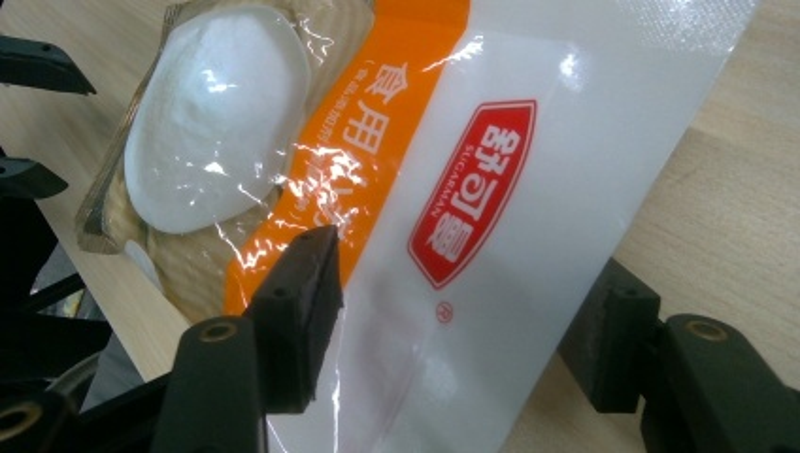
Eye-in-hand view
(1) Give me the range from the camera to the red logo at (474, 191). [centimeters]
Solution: ~10.0 cm
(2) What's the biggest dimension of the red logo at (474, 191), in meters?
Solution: ~0.048 m
